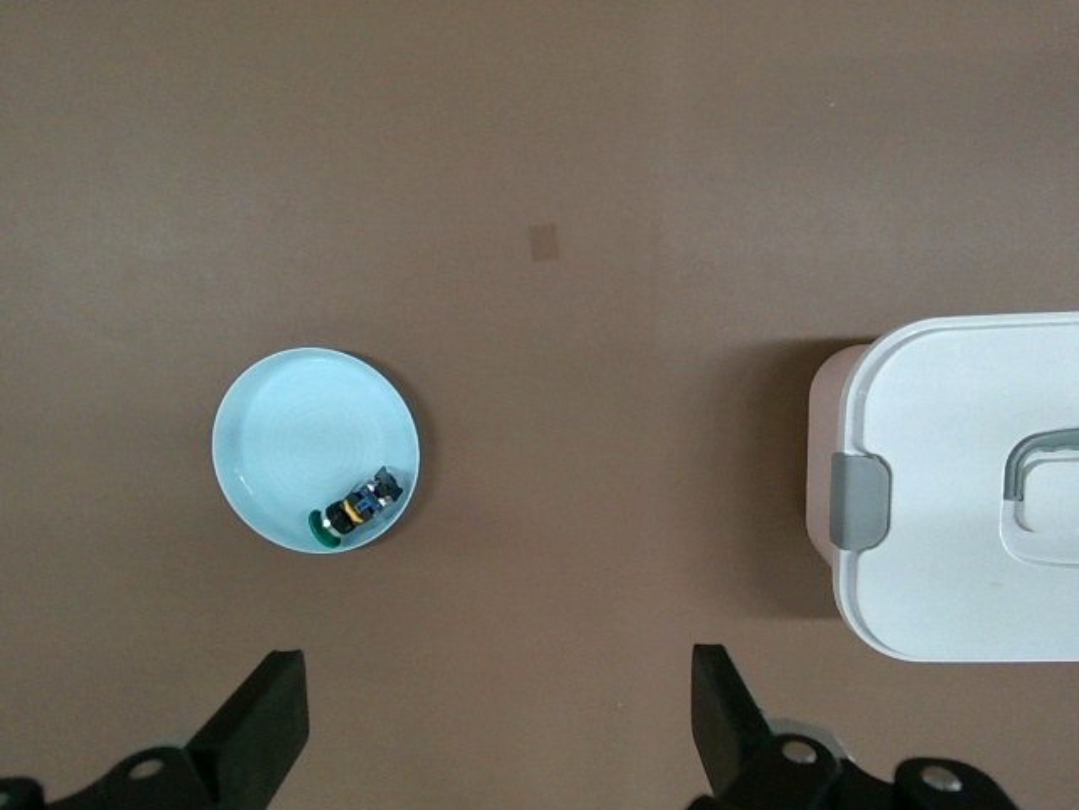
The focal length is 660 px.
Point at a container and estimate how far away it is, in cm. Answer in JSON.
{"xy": [941, 485], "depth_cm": 42.7}
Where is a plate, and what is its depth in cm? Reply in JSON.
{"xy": [309, 422], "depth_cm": 58.5}
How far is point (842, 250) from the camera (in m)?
0.556
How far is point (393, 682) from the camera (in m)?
0.620
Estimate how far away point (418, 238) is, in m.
0.563
